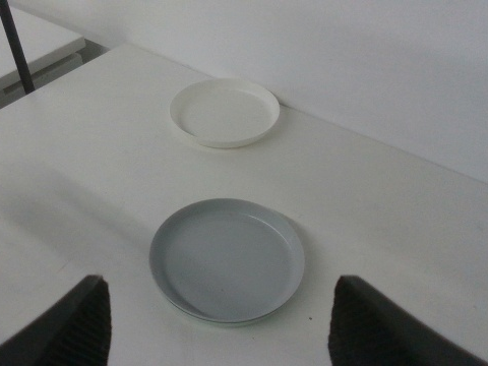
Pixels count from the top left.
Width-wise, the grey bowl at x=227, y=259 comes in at 18.3 cm.
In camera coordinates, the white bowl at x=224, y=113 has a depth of 76.7 cm.
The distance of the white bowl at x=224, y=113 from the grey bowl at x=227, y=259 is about 29.6 cm.
